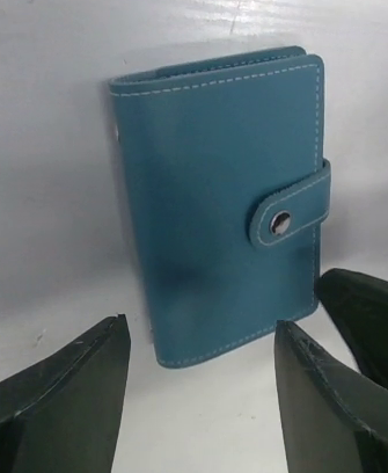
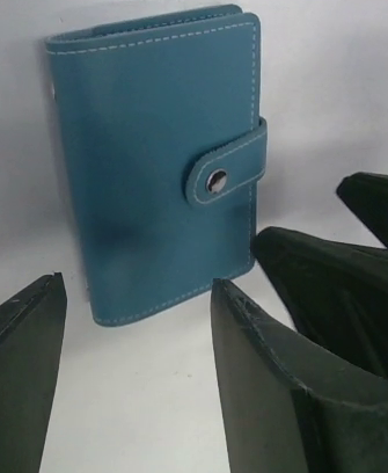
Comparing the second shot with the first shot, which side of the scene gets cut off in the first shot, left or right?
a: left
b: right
b
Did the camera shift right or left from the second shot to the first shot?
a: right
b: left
b
